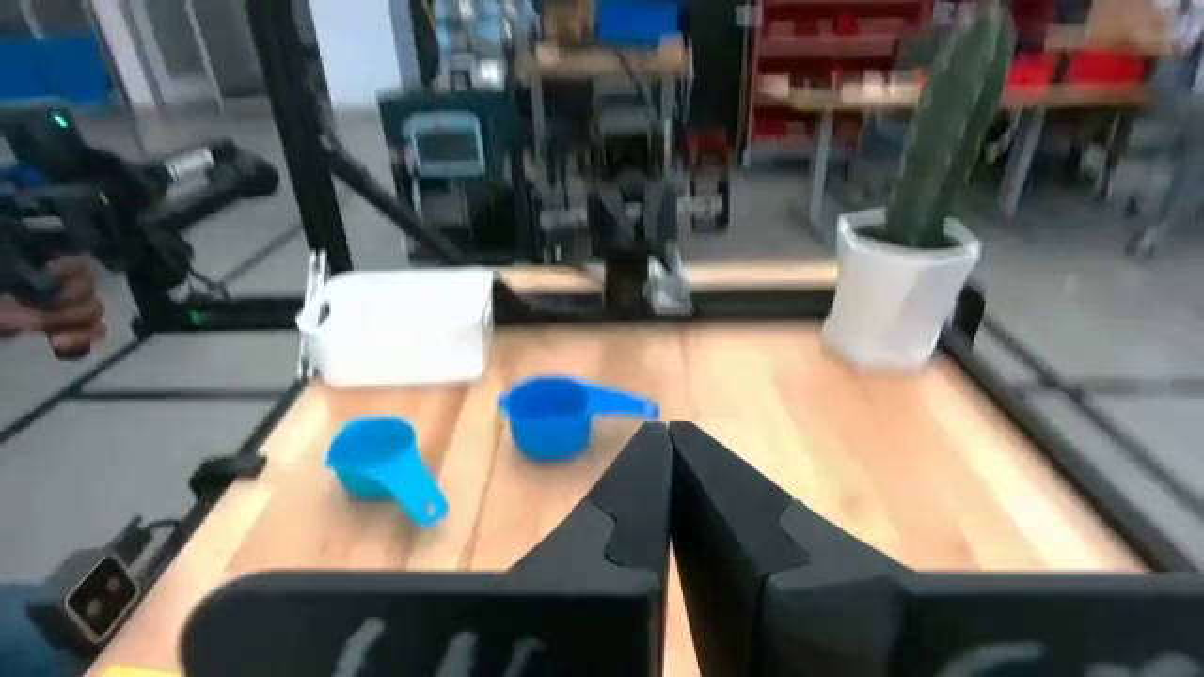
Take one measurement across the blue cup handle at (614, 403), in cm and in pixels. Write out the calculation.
Actual size ≈ 6.6 cm
Edges: (587, 398), (659, 412)
Size in pixels = √((659 − 587)² + (412 − 398)²) = 73 px
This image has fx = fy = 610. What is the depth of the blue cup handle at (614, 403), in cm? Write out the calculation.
Depth = focal length × actual size ÷ size in pixels = 610 × 6.6 ÷ 73 = 55.2 cm
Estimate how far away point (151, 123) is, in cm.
447.8
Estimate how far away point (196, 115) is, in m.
4.744
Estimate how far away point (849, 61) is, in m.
3.586
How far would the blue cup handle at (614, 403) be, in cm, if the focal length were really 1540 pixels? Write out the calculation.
Depth = focal length × actual size ÷ size in pixels = 1540 × 6.6 ÷ 73 = 139.2 cm
